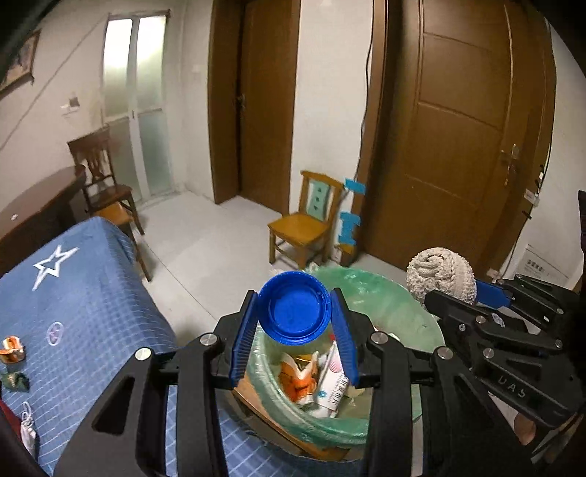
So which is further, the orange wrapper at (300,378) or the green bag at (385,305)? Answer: The green bag
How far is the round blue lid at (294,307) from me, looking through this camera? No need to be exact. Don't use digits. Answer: Twelve centimetres
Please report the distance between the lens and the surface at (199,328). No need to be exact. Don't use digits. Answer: One hundred two centimetres
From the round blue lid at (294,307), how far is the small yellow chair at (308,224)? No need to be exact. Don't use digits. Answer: One hundred eighteen centimetres
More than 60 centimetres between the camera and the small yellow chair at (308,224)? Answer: Yes
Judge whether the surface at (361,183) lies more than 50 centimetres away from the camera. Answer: Yes
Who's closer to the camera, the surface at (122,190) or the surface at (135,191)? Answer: The surface at (122,190)
